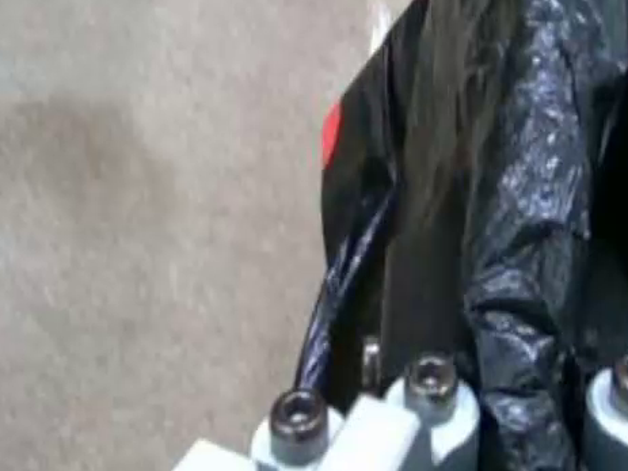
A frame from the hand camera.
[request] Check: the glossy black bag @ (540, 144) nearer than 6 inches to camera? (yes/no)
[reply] yes
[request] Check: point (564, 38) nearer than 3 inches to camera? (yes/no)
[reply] no
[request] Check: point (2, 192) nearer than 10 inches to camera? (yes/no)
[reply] no
